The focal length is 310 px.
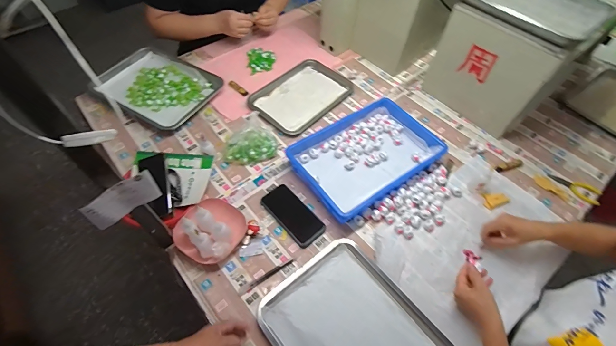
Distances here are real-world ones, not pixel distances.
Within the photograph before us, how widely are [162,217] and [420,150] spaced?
66.5 centimetres

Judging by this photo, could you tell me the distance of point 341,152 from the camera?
32.52 inches

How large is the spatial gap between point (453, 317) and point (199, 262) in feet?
1.73

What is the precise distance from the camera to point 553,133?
0.90 m

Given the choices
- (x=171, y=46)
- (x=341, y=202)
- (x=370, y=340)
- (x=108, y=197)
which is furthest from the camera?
(x=171, y=46)

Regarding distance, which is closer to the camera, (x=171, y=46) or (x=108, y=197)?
(x=108, y=197)

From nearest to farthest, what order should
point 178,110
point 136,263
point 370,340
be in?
point 370,340, point 178,110, point 136,263

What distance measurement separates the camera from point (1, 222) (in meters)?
1.38

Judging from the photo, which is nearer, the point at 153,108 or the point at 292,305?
the point at 292,305

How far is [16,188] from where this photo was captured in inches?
58.21

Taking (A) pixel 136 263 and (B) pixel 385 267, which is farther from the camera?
(A) pixel 136 263

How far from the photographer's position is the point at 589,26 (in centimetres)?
73.5

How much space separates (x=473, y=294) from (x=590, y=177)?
542 millimetres

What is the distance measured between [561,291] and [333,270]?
46.1 cm

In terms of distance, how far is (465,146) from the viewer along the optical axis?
2.848ft

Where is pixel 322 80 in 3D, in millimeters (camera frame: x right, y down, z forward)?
(48, -298, 992)

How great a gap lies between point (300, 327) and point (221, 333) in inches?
6.88

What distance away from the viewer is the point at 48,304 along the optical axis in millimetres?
1211

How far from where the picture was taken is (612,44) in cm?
109.8

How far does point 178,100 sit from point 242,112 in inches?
7.57

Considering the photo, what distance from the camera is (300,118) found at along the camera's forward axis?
0.92 metres

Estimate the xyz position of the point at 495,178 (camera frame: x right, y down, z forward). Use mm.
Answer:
(477, 15, 783)

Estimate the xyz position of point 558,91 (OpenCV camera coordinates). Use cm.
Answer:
(82.7, -27.0, 101.6)
